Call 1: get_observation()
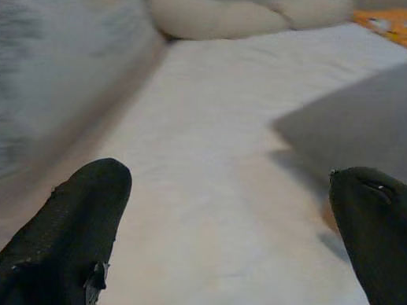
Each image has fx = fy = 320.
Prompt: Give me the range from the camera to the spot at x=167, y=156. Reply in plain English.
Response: Roughly 55 cm.

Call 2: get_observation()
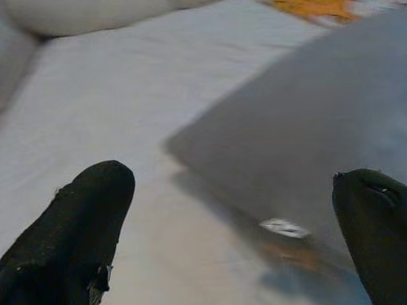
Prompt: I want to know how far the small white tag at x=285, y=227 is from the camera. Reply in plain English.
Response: It's about 23 cm away.

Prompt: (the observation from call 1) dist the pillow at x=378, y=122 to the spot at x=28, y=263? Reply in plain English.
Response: About 36 cm.

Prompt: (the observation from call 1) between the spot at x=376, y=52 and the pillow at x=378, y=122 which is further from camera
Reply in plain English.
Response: the spot at x=376, y=52

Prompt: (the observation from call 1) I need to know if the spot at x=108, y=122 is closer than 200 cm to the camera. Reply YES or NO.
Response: YES

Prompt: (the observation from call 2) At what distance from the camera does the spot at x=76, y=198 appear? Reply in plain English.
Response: Its depth is about 7 cm.

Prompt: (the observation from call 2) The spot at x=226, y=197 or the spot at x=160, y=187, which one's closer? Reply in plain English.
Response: Going with the spot at x=226, y=197.

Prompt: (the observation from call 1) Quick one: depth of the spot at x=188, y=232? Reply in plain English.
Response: 40 cm.

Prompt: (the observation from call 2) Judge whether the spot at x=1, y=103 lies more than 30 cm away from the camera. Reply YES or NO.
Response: YES

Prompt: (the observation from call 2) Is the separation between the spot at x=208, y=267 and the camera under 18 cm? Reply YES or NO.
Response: NO

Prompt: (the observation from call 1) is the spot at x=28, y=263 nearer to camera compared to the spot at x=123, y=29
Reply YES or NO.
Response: YES

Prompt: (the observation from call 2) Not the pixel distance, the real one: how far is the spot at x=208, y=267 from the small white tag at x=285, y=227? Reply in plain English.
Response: About 11 cm.

